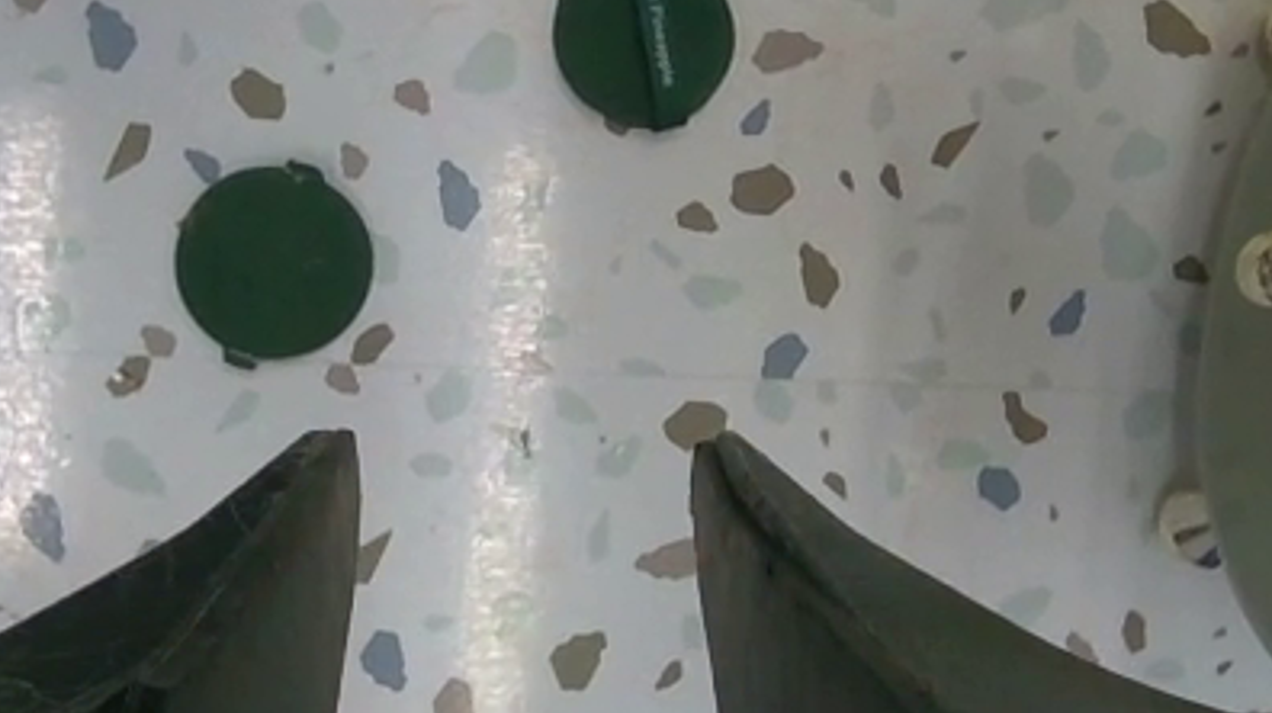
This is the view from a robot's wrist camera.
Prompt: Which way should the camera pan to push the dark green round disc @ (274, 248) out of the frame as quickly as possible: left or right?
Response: Right

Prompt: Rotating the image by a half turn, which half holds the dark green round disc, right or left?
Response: Right

